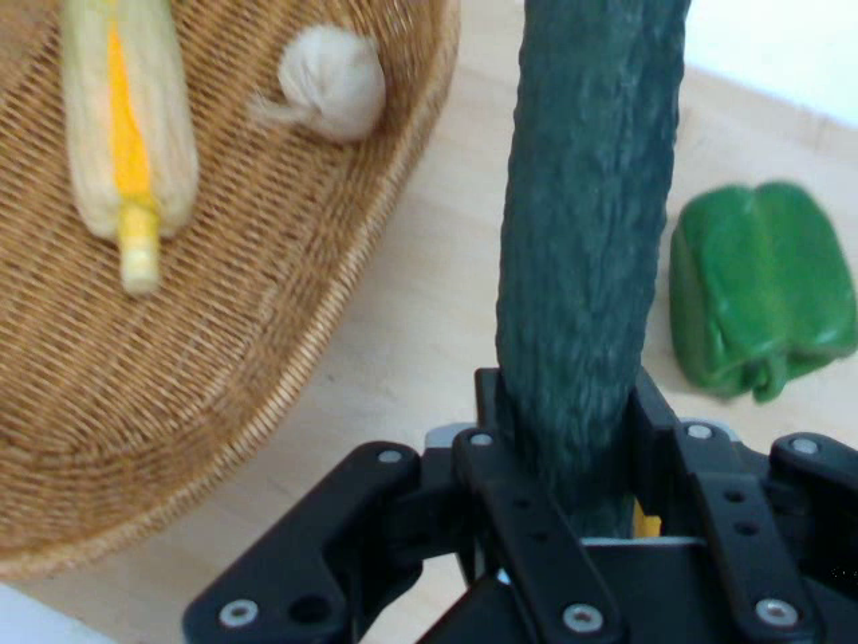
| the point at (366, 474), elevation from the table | 23.0 cm |
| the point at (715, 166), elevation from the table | 0.0 cm |
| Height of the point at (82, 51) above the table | 6.1 cm |
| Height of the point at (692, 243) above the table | 5.1 cm |
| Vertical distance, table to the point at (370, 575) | 23.0 cm |
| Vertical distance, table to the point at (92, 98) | 6.1 cm |
